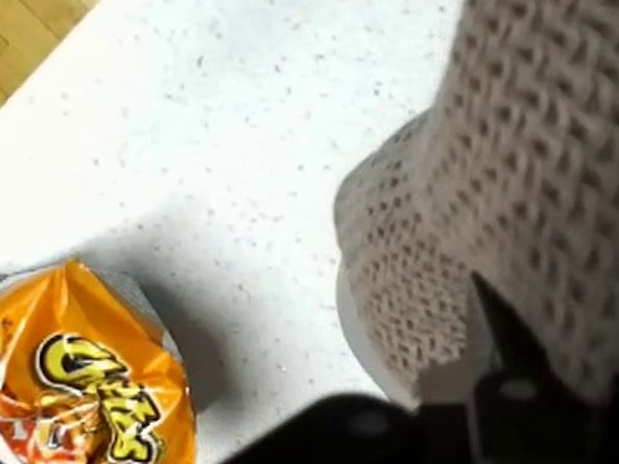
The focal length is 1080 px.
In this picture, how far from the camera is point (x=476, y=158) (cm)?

14.2 centimeters

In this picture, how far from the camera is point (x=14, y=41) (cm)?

139.6 centimeters

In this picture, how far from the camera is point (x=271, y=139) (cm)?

40.2 centimeters

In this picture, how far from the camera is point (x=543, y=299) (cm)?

13.5 centimeters

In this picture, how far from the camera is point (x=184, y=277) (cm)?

44.2 centimeters

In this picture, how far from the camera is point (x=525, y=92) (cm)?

13.5 centimeters

